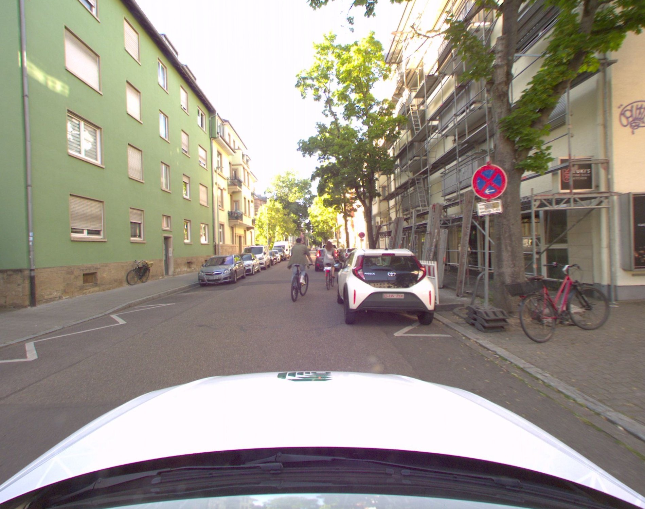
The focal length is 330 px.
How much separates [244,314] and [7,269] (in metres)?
7.60

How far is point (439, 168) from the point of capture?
16.5 meters

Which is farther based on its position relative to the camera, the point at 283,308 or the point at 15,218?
the point at 15,218

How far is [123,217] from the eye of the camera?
1402 cm

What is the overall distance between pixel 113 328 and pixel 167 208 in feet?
43.4

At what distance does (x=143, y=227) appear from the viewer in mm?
15862

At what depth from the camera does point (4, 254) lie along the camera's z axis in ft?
29.7

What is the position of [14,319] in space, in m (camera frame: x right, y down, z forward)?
(-7.76, 1.62, 7.75)

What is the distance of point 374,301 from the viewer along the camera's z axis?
252 inches

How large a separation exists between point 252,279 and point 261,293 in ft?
20.7

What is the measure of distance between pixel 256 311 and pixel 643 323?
7.31 metres

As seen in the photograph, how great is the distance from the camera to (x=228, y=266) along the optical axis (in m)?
15.5

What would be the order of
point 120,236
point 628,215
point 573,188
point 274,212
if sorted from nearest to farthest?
1. point 628,215
2. point 573,188
3. point 120,236
4. point 274,212

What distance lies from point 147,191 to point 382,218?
21.2m

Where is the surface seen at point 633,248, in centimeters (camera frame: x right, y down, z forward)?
(642, -13, 736)

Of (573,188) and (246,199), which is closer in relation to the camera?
(573,188)

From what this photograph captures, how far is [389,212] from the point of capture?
28.4 m

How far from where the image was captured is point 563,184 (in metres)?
7.81

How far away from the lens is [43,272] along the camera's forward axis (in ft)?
31.6

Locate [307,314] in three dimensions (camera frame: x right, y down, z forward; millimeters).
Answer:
(-395, 1370, 7728)

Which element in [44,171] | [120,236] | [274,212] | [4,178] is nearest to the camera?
[4,178]

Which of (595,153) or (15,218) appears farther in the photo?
(15,218)

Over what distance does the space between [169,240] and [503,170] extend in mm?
17712
